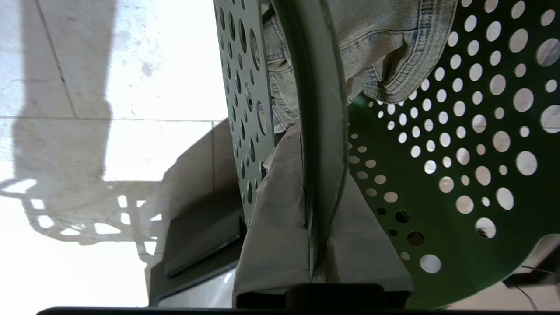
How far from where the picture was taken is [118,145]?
495mm

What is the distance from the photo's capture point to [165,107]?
47.3 cm

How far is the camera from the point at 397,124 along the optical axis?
1.071 ft

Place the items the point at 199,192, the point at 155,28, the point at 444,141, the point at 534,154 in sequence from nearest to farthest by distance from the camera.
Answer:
1. the point at 534,154
2. the point at 444,141
3. the point at 155,28
4. the point at 199,192

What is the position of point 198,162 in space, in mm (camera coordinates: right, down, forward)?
(-156, 2, 547)

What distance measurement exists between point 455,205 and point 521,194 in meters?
0.054

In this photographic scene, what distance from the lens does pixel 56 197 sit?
1.750 feet

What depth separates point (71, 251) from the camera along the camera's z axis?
2.030 feet

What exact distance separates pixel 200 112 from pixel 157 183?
17.8cm

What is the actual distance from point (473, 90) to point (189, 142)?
0.433 meters

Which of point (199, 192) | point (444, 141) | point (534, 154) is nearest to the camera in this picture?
point (534, 154)

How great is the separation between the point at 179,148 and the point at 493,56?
468 millimetres

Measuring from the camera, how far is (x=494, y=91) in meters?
0.222

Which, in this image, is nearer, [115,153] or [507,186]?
[507,186]

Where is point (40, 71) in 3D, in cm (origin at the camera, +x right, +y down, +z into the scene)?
(-34.7, -13.2, 41.0)

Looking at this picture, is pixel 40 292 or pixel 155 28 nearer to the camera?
pixel 155 28

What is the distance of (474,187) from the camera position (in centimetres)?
24.3

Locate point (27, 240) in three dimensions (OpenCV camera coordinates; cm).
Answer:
(-51.9, 16.3, 58.0)

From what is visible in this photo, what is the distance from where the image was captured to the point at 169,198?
1.918 feet

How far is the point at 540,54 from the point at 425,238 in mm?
161

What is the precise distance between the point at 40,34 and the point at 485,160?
0.549 m

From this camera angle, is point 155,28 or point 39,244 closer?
point 155,28

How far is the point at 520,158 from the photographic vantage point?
20.6 centimetres
